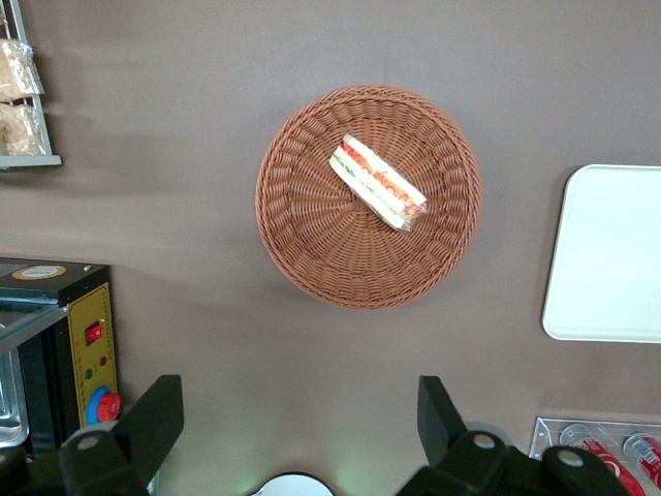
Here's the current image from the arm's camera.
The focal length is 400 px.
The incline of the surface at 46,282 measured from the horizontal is 90°.
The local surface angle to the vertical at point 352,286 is 40°.
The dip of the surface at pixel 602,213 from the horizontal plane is 1°.
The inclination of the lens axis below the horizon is 76°.
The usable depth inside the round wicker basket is 5 centimetres.
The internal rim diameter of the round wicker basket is 27 centimetres.
